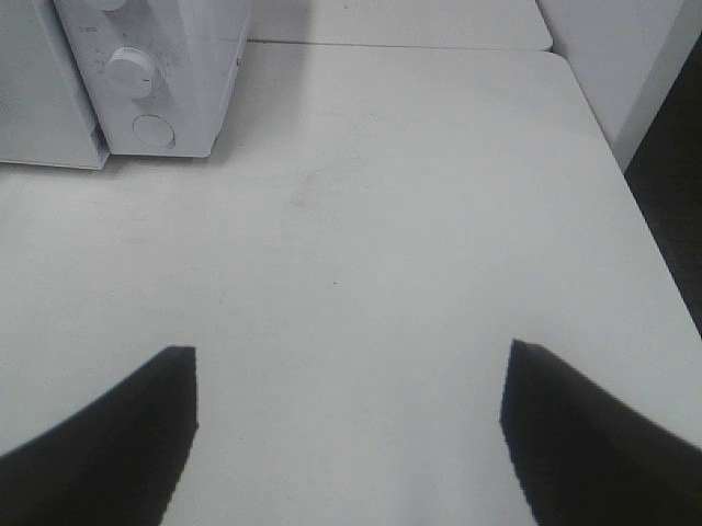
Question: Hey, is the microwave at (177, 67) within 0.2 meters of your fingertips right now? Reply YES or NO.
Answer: NO

